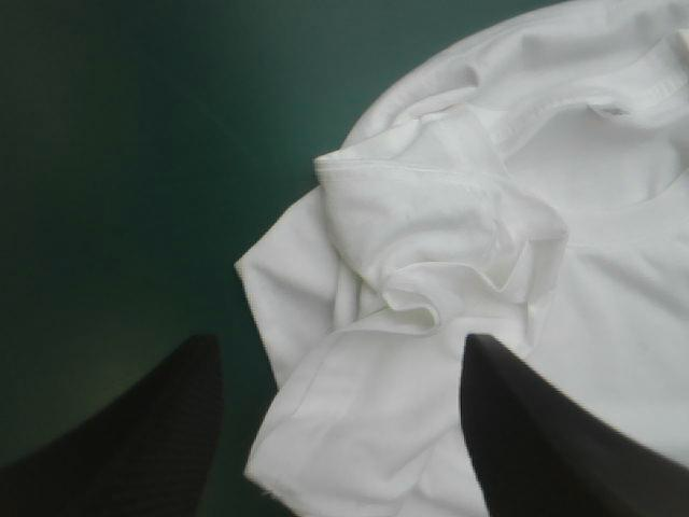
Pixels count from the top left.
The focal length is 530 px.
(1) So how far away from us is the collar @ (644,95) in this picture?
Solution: 303 millimeters
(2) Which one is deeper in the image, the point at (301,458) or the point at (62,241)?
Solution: the point at (62,241)
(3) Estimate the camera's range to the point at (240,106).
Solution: 312 millimeters
